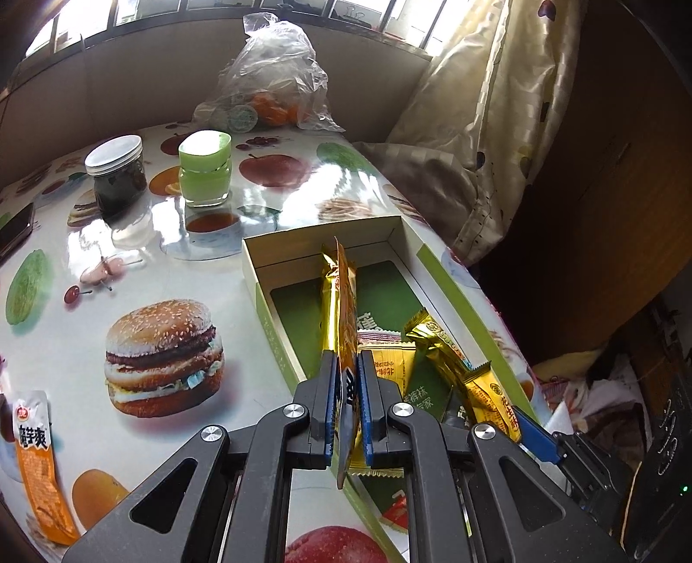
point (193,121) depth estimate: 31 cm
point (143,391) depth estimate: 13 cm
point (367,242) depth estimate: 25 cm
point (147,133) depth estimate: 29 cm
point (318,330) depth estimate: 19 cm
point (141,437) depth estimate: 11 cm
